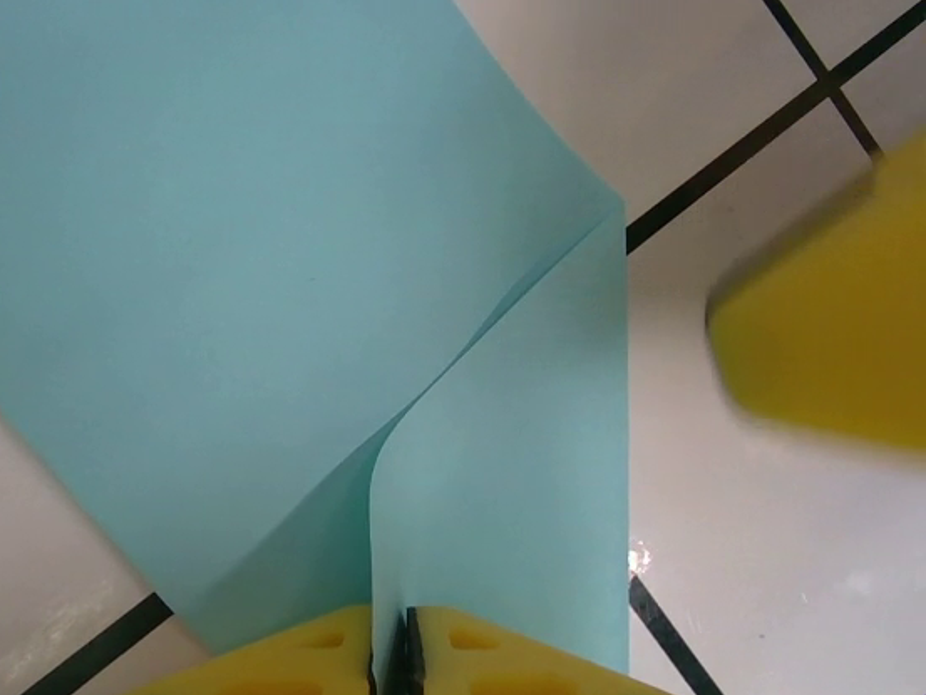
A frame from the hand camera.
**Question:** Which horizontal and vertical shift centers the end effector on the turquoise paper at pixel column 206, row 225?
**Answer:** About 0.028 metres to the left and 0.052 metres up.

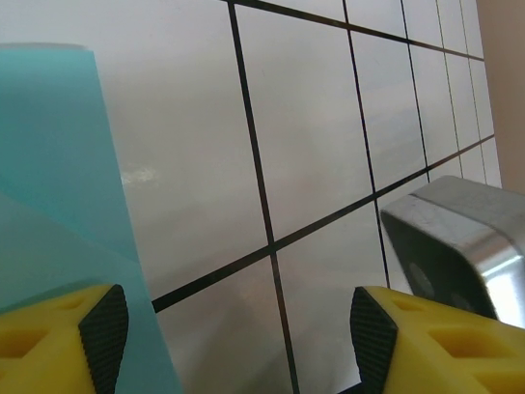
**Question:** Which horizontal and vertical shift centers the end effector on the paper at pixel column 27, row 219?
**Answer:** About 0.050 metres to the left and 0.021 metres up.

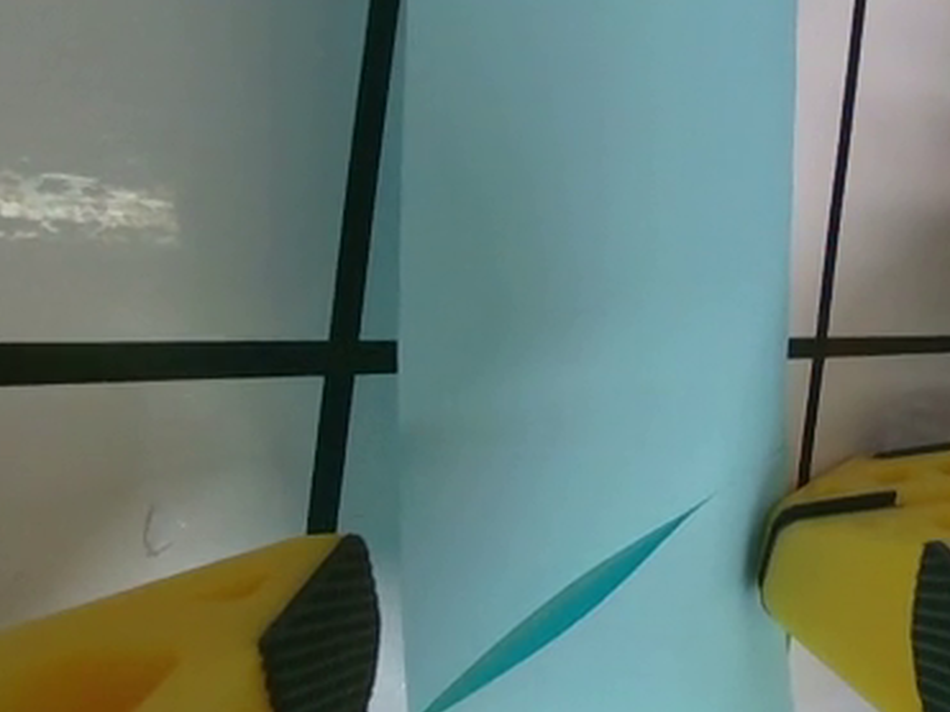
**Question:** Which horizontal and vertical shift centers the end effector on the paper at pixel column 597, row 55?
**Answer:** About 0.006 metres to the left and 0.030 metres up.

